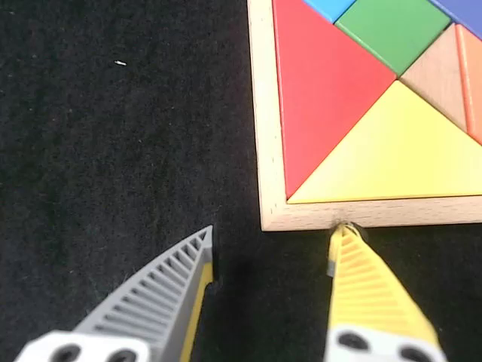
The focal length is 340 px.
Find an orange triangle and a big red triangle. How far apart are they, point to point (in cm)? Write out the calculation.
Orange triangle: pixel (472, 75), depth ≈ 13.9 cm
Big red triangle: pixel (324, 99), depth ≈ 13.7 cm
Offset in the image plane ≈ 6.1 cm
Depth offset = 13.9 − 13.7 = 0.2 cm
Distance = √(offset in the image plane² + depth offset²) = √(6.1² + 0.2²) = 6.1 cm
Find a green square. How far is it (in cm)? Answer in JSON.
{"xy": [392, 31], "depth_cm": 14.3}
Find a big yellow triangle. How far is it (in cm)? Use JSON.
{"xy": [399, 158], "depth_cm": 13.3}
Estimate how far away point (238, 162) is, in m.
0.14
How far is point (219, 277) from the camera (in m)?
0.14
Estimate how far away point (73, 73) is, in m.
0.15
